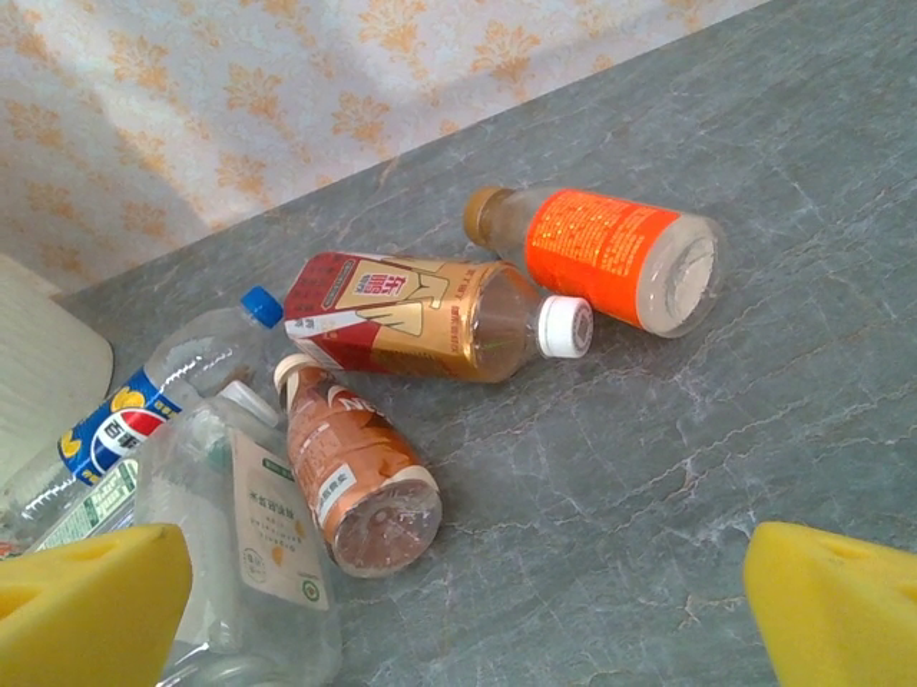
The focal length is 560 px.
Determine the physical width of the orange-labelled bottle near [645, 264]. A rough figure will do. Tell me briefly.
51 millimeters wide.
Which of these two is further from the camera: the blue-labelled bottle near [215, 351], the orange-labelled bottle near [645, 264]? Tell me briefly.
The blue-labelled bottle is further away.
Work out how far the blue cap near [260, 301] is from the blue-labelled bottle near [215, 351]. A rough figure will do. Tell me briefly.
46 millimeters
